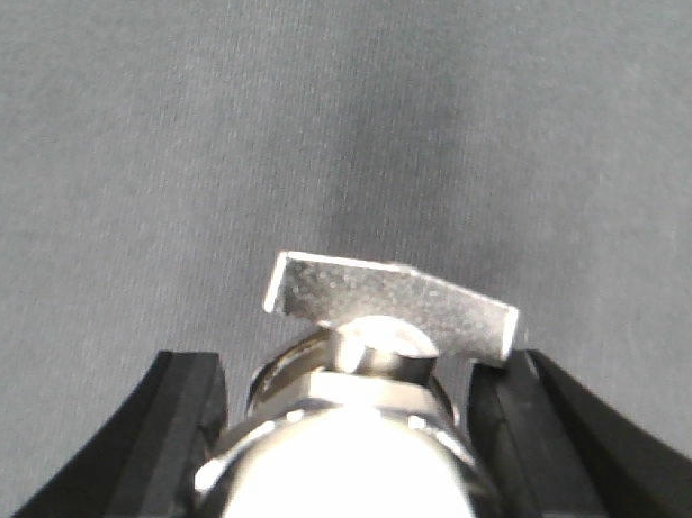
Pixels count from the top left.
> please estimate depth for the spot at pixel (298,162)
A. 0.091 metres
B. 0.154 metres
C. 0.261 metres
C
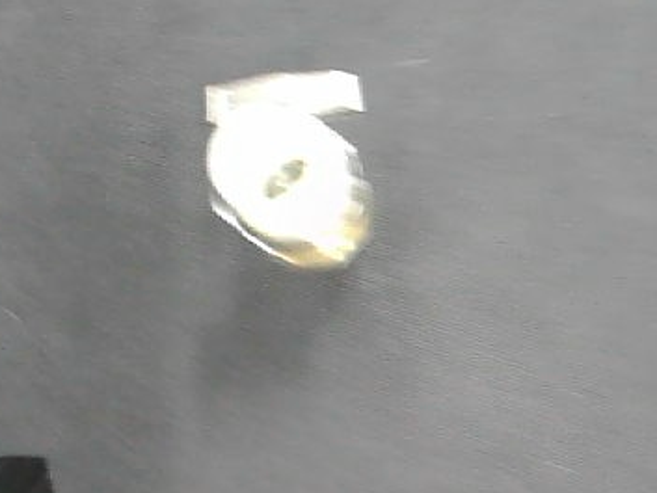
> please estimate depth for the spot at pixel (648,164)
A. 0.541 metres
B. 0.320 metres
B
